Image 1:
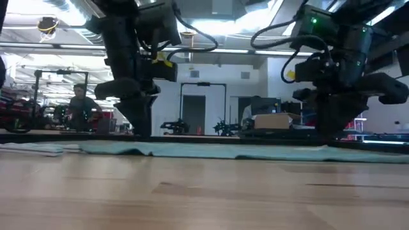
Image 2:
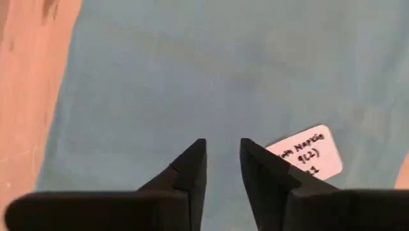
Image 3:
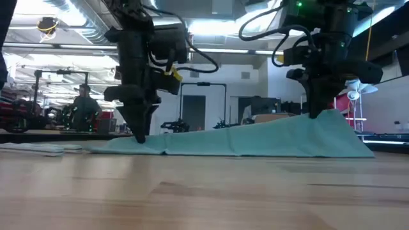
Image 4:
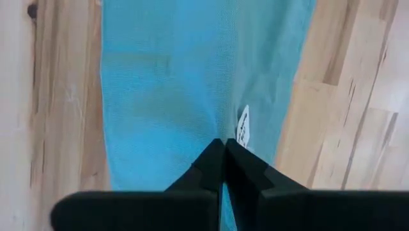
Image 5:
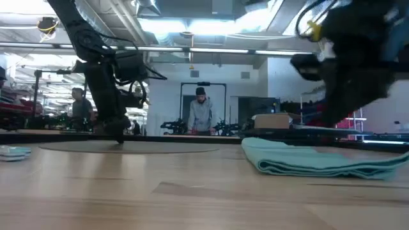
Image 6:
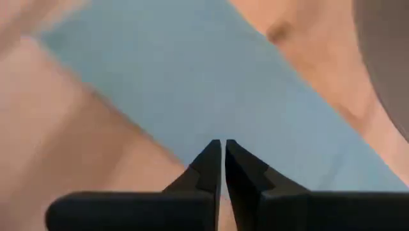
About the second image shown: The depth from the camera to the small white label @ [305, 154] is 143 millimeters.
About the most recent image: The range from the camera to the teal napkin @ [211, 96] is 161 millimeters.
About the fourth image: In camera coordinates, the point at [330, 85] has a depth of 200 millimeters.
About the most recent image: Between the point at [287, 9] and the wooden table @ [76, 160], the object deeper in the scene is the point at [287, 9].
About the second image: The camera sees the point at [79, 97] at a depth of 129 millimeters.
